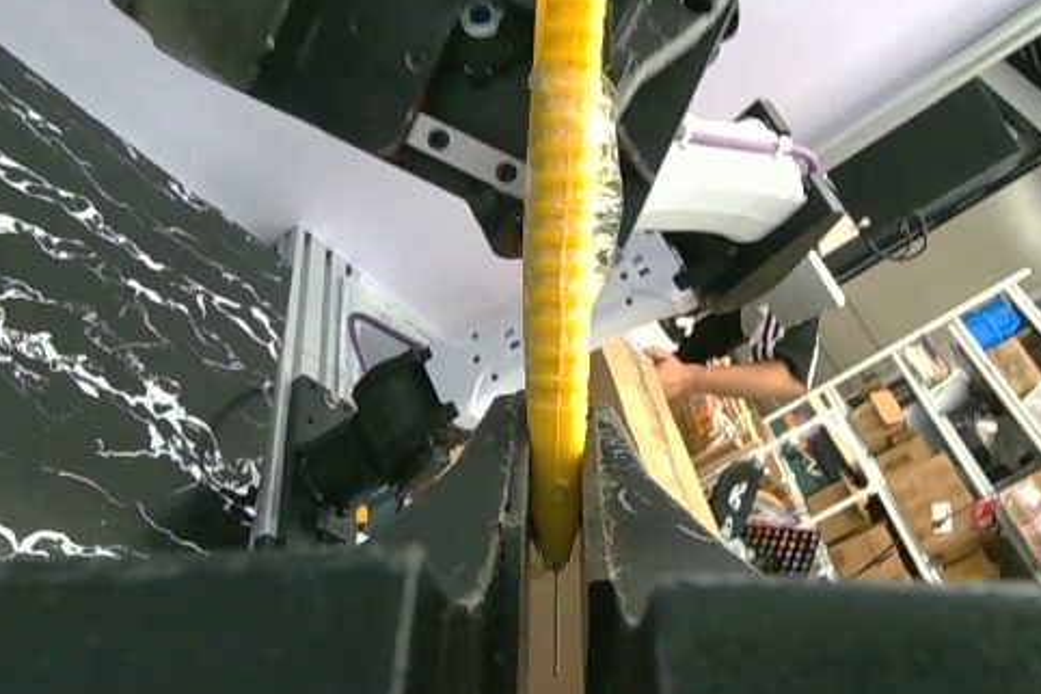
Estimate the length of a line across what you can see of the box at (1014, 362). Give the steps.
Physical size ≈ 25.3 cm
Endpoints: (1001, 344), (1033, 387)
Size in the image = √((1033 − 1001)² + (387 − 344)²) = 54 px
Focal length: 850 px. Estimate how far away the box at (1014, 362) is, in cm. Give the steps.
Distance = focal length × physical size / size in the image = 850 × 25.3 / 54 = 398.2 cm
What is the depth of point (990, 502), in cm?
384.3
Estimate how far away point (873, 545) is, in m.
3.929
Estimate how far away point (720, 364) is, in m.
1.789
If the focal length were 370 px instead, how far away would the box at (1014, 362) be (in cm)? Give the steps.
Distance = focal length × physical size / size in the image = 370 × 25.3 / 54 = 173.4 cm
